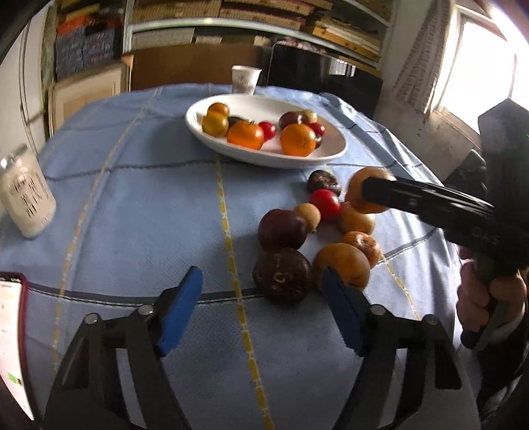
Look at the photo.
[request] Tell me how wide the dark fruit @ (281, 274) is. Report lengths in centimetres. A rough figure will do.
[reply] Approximately 4 cm.
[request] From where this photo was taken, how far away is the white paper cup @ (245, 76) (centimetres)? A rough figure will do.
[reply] Close to 40 cm.
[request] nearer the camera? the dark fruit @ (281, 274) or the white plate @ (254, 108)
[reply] The closer one is the dark fruit.
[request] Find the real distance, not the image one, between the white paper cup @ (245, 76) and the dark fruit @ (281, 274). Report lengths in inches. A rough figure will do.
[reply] Just about 18 in.
